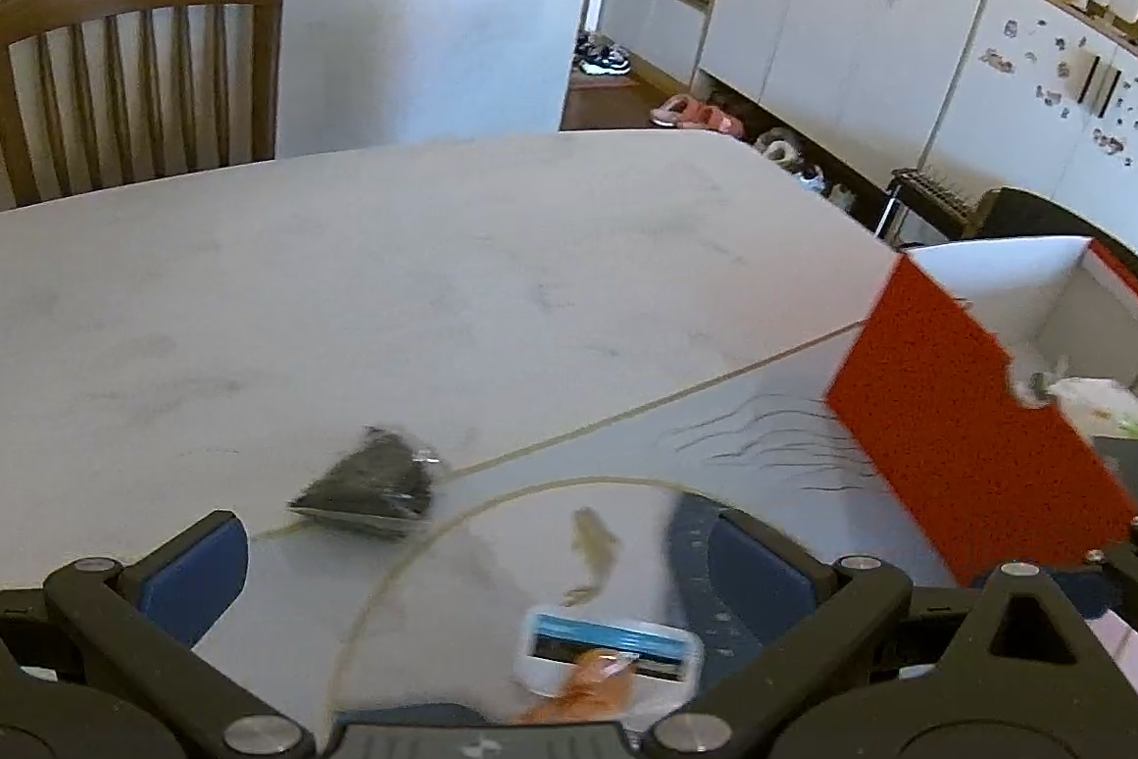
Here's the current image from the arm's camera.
### If I'm looking through this camera, how far away is the white table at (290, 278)?
41.9 cm

### From the camera, how far is the wooden chair?
97.3 cm

### How long would a straight line from the wooden chair at (133, 73) to the small black packet at (367, 468) be?
94.5 cm

